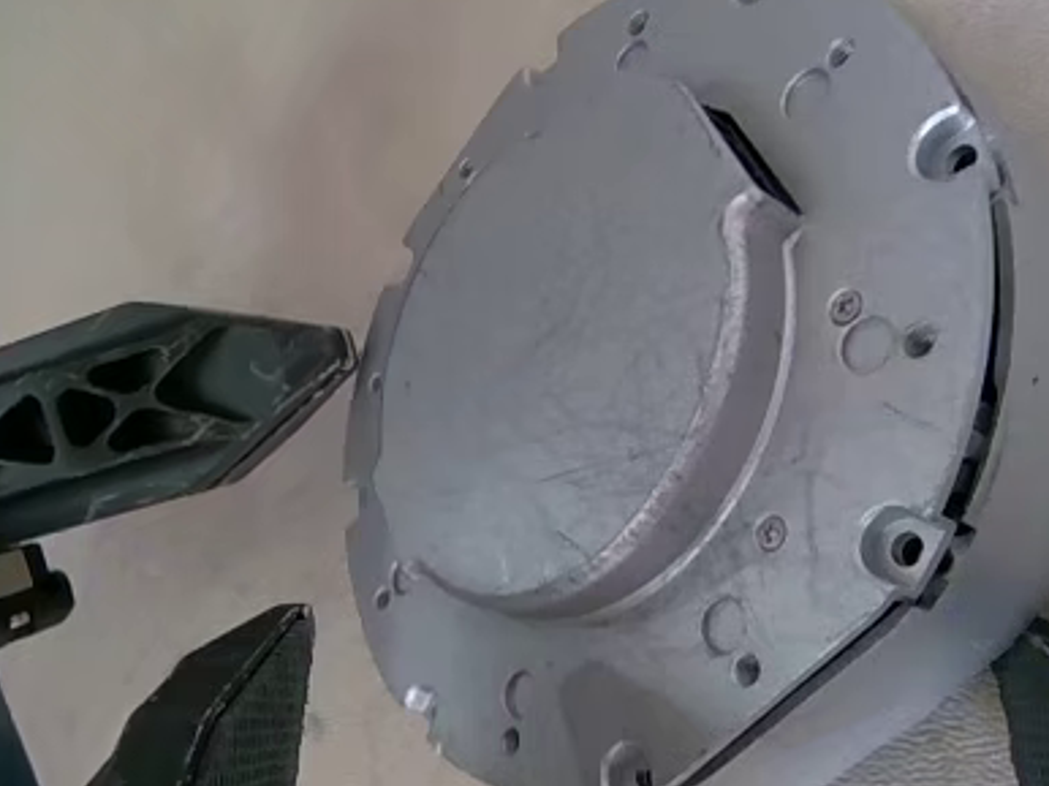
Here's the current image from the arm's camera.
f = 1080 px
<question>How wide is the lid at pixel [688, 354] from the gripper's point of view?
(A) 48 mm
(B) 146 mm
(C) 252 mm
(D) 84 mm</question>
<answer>(D)</answer>
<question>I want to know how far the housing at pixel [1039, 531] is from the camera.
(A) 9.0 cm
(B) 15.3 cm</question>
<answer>(A)</answer>
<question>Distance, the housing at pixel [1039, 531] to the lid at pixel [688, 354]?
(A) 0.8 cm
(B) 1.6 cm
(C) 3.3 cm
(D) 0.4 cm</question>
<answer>(C)</answer>
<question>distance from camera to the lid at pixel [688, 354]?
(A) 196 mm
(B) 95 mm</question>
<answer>(B)</answer>
